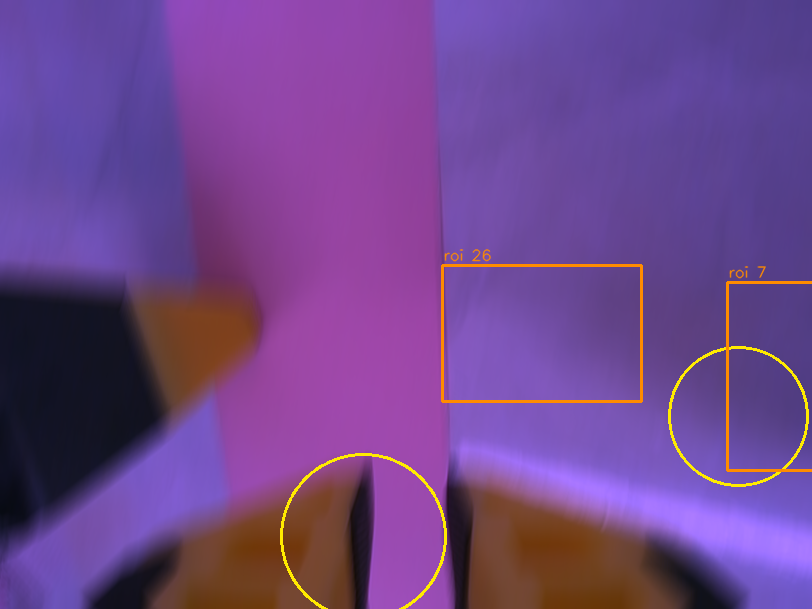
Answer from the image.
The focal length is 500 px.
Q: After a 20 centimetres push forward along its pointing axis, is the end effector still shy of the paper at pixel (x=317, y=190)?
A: No.
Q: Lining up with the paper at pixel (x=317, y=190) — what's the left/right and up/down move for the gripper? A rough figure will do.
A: Left by 3 centimetres, then up by 4 centimetres.
